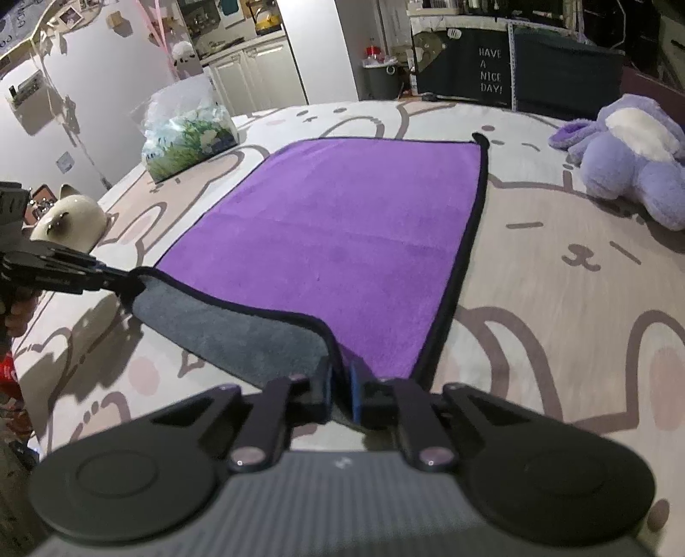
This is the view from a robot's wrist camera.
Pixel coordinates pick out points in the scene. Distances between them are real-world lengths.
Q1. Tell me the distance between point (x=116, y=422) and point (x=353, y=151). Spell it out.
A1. three hundred eighty-eight millimetres

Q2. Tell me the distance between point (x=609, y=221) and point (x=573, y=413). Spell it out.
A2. one hundred ninety-nine millimetres

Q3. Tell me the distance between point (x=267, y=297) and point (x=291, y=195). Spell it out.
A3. one hundred thirty-nine millimetres

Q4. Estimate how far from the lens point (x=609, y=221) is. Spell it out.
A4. two hundred nineteen millimetres

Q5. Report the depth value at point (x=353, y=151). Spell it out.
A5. three hundred seventy-one millimetres

